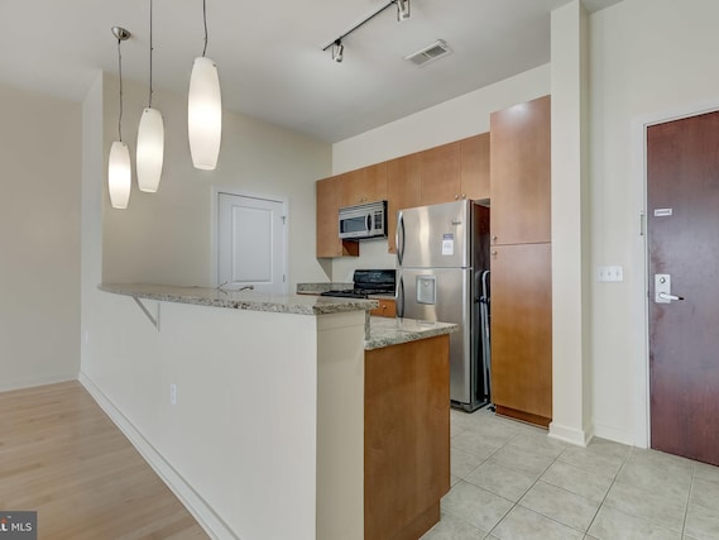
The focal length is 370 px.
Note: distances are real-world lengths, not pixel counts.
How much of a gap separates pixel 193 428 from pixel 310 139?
12.9ft

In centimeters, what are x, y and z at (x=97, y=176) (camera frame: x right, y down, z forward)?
(-232, -83, 324)

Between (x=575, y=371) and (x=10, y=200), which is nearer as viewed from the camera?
(x=575, y=371)

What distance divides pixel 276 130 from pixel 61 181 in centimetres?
228

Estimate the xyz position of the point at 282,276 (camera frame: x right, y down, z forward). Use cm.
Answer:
(-95, 8, 451)

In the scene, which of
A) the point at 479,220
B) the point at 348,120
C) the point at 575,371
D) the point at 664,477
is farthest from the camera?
the point at 348,120

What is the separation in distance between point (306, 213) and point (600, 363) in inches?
139

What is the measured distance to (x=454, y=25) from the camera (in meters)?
2.61

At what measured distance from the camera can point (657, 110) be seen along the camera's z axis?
7.68ft

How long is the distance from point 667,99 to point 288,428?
2.87 m

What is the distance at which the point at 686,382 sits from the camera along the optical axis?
2.24m

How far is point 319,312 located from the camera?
3.60ft

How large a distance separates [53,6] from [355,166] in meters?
3.16

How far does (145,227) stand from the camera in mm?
3375

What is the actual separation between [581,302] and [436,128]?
2357 millimetres

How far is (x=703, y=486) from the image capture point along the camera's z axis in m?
1.95

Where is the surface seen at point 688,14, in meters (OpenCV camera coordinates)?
(1.96, -1.53, 2.25)

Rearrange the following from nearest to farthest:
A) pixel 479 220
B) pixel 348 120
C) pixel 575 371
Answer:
pixel 575 371 → pixel 479 220 → pixel 348 120

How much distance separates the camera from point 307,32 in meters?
2.68

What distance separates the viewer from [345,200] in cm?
451

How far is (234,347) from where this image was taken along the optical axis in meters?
1.49

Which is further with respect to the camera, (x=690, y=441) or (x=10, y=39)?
(x=10, y=39)

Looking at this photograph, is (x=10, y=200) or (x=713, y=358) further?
(x=10, y=200)
